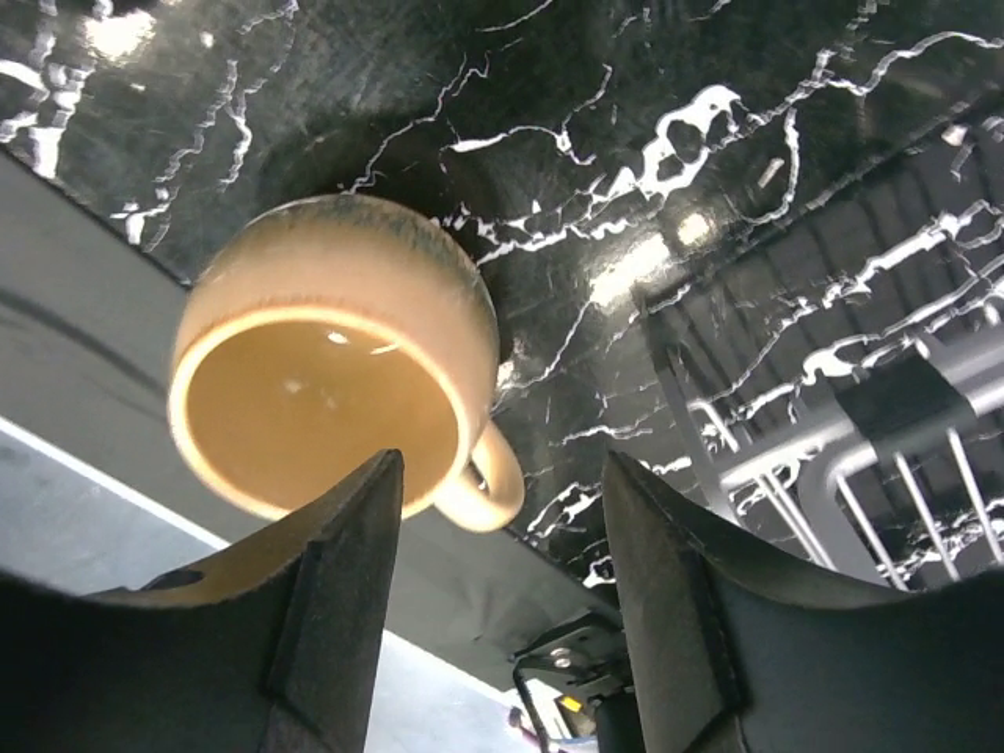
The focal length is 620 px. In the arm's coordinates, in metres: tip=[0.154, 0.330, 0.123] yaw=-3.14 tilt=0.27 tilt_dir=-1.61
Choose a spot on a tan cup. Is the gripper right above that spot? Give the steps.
Tan cup: pixel (336, 341)
Going straight down, the gripper lands at: (500, 340)
Gap right in the picture ≈ -0.063 m
Gap up in the picture ≈ -0.020 m
Picture right, in the arm's axes = (cos(yaw), sin(yaw)) = (cos(-3.14), sin(-3.14)) = (-1.000, -0.002)
Picture up, in the arm's axes = (-sin(yaw), cos(yaw)) = (0.002, -1.000)
Move = gap right × picture right + gap up × picture up = -0.063 × (-1.000, -0.002) + (-0.020) × (0.002, -1.000) = (0.063, 0.020) m
Goal = tip + move = (0.154, 0.330) + (0.063, 0.020) = (0.217, 0.350) m
Distance to move = √(0.063² + 0.020²) = 0.066 m
Lined up (within 0.02 m)? 0.066 ≥ 0.02, so no
